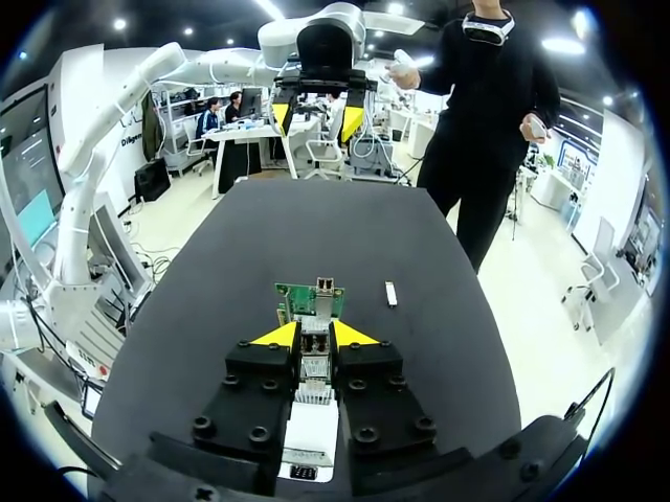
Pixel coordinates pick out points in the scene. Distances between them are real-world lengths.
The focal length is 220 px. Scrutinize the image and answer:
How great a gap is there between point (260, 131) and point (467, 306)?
2.02 m

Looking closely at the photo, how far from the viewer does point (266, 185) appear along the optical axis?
2.314ft

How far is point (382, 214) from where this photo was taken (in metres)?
0.56

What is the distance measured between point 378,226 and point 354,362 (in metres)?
0.47

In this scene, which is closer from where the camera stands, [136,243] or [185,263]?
[185,263]

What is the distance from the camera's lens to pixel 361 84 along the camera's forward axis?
215mm

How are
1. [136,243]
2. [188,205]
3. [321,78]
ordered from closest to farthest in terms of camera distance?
[321,78], [136,243], [188,205]

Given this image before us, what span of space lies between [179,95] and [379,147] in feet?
11.34

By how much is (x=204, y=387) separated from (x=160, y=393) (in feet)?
0.27

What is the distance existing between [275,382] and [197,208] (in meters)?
2.52

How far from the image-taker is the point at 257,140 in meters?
2.24

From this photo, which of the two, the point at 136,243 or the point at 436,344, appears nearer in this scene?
the point at 436,344

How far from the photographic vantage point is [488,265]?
4.890ft

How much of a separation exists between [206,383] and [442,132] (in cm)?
101.6

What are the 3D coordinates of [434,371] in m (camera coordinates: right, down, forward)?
(0.161, 0.183, 0.249)

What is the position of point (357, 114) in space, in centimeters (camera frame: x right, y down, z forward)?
(3.7, -13.9, 20.6)

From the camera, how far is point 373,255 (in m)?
0.44

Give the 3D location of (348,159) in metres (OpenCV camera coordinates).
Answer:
(0.311, -1.038, 2.564)

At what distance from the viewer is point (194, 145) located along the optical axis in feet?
10.08

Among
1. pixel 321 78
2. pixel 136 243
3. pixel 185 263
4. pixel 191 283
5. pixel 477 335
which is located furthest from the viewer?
pixel 136 243

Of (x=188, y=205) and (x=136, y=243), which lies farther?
(x=188, y=205)

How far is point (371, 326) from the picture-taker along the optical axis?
1.045ft

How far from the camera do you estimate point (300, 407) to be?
22.1 centimetres
